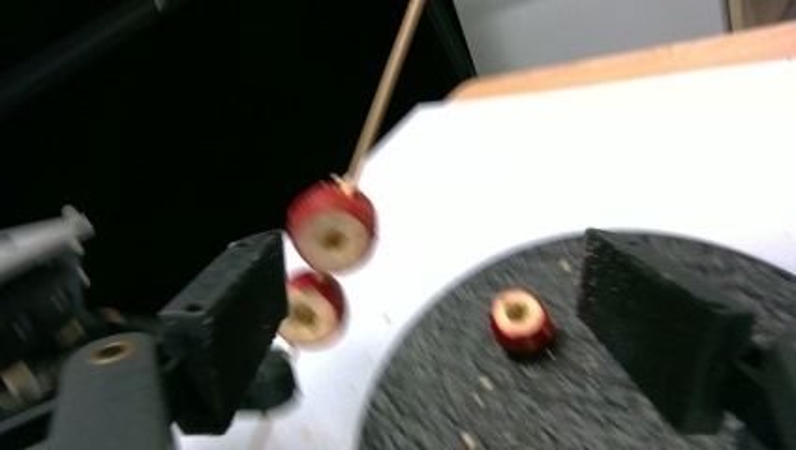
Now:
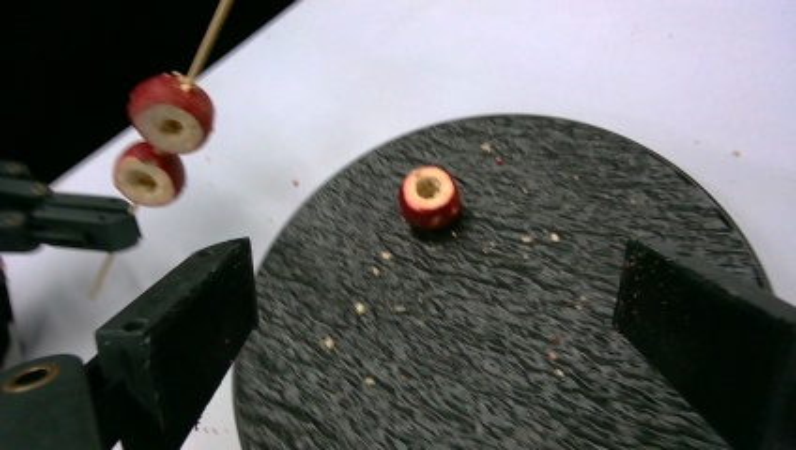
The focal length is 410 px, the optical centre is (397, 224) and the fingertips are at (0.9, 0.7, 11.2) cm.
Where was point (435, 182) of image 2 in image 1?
[524, 306]
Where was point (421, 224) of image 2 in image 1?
[516, 349]
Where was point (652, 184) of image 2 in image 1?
[748, 283]
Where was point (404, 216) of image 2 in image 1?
[498, 342]
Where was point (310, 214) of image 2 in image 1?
[408, 349]
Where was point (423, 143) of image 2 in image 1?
[503, 268]
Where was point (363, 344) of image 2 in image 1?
out of view
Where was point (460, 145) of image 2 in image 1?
[539, 266]
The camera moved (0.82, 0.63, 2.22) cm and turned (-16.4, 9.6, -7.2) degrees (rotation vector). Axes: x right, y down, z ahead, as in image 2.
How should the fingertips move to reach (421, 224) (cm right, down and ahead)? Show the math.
Same point in image 1: (516, 349)
Lens distortion: small, but the shift is too small to rely on once the turn is undone
Estimated depth ≈ 19.6 cm
Right of the camera = (x - centre x) · depth / focal length = (421 - 397) · 19.6 / 410 = 1.1 cm
Down from the camera = (y - centre y) · depth / focal length = (224 - 224) · 19.6 / 410 = 0.0 cm
Offset = (right, down, depth) - fingertips = (1.1, 0.0, 19.6) - (0.9, 0.7, 11.2) = (0.2, -0.7, 8.4) cm
Would closing now pinch that exact spot? no
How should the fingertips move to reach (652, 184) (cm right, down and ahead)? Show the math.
Same point in image 1: (748, 283)
Lens distortion: small, but the shift is too small to rely on once the turn is undone
Estimated depth ≈ 16.8 cm
Right of the camera ≈ 10.6 cm
Down from the camera ≈ -1.7 cm
Offset = (right, down, depth) - fingertips = (10.6, -1.7, 16.8) - (0.9, 0.7, 11.2) = (9.7, -2.4, 5.6) cm
Would closing now pinch that exact spot? no
